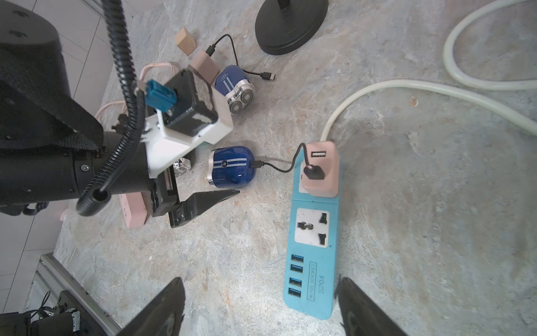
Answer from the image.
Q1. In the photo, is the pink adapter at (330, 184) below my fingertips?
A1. No.

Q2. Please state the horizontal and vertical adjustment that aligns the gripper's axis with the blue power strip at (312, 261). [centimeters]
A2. You'd move 5.2 centimeters to the right and 6.9 centimeters down.

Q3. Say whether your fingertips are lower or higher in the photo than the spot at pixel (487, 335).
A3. In the photo, the fingertips appear higher than the spot at pixel (487, 335).

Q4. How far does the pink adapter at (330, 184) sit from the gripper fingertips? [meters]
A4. 0.096 meters in a straight line.

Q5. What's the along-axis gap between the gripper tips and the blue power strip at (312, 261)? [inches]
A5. Roughly 2.9 inches.

